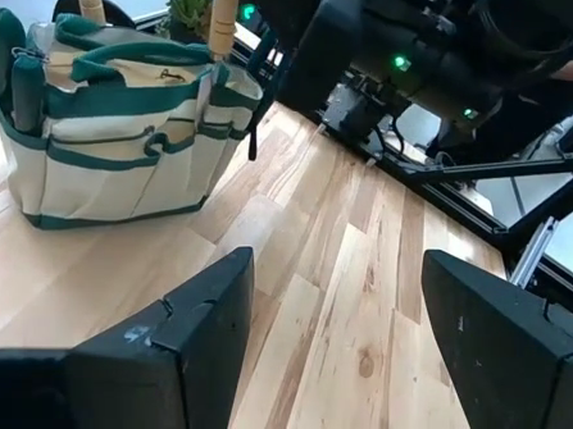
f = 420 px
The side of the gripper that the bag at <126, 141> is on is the left.
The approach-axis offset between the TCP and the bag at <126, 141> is 0.200 m.
